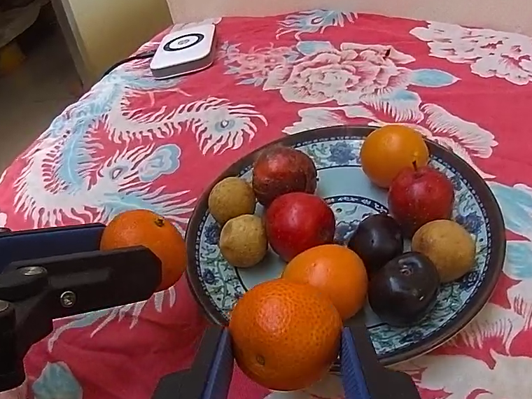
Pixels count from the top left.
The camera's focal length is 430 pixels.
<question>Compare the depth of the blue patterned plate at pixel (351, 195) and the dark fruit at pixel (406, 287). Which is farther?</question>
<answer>the blue patterned plate</answer>
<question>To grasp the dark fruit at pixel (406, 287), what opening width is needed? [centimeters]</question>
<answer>roughly 2.8 centimeters</answer>
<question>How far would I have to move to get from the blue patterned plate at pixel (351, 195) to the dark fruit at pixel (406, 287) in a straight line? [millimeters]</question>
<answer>roughly 82 millimeters</answer>
